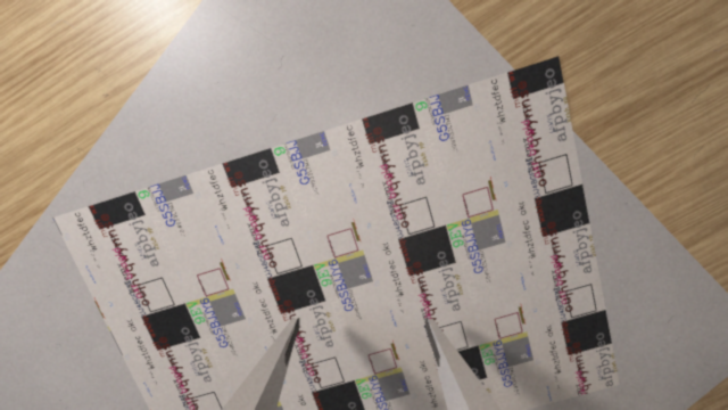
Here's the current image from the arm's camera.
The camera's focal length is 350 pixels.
<question>am i left of the surface at x=678, y=394
Reply YES or NO.</question>
<answer>YES.</answer>
<question>Should the gripper go up or down in the onboard camera view so it's aimed squarely at the sheet of paper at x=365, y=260?</question>
<answer>Shift up.</answer>
<question>Check whether the surface at x=546, y=181 sits less than 2 inches away from the jaw tips. Reply YES or NO.</question>
<answer>NO.</answer>
